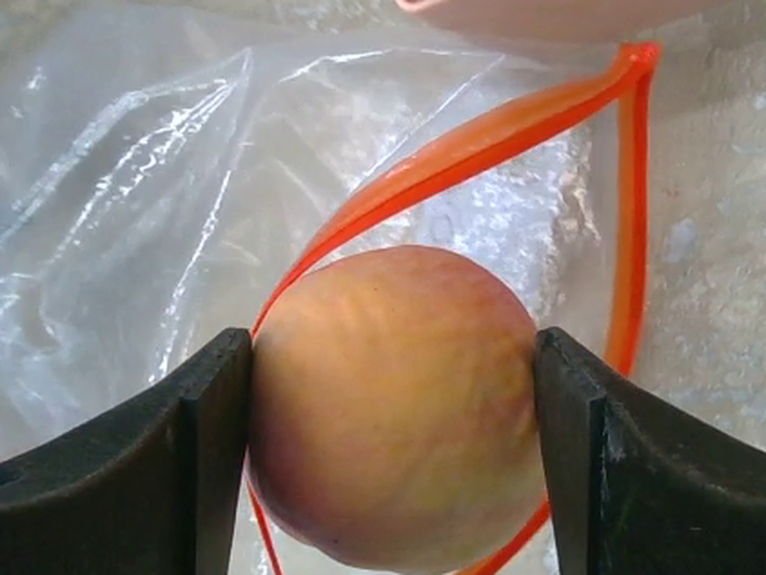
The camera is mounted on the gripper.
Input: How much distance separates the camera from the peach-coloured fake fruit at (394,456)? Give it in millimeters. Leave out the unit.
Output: 127
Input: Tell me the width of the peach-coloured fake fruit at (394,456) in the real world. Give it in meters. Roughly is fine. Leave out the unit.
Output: 0.05
